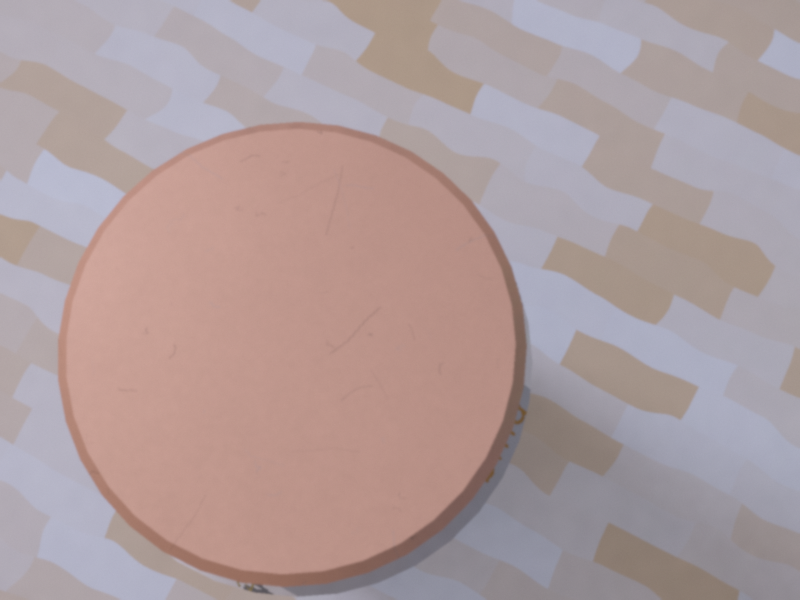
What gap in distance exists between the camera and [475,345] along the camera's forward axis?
0.15 metres

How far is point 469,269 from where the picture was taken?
0.15 meters

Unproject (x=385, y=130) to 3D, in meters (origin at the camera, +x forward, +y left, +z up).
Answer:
(0.301, 0.005, 0.053)

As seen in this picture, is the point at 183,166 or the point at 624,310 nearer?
the point at 183,166

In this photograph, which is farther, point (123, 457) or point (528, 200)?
point (528, 200)

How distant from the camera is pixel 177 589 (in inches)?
10.77

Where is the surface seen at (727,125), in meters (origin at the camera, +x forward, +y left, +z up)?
(0.300, -0.102, 0.054)

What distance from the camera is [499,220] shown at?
11.60 inches

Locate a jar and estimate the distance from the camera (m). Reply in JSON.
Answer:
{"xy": [295, 359], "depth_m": 0.149}

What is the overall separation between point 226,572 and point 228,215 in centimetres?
5.5

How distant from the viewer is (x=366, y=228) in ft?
0.50

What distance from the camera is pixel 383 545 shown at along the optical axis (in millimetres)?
143

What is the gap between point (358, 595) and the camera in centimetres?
27.3

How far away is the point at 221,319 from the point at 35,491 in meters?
0.16

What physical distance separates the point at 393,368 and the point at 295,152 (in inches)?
1.51

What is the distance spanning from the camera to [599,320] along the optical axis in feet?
0.95

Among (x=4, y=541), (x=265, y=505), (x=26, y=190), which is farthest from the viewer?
(x=26, y=190)
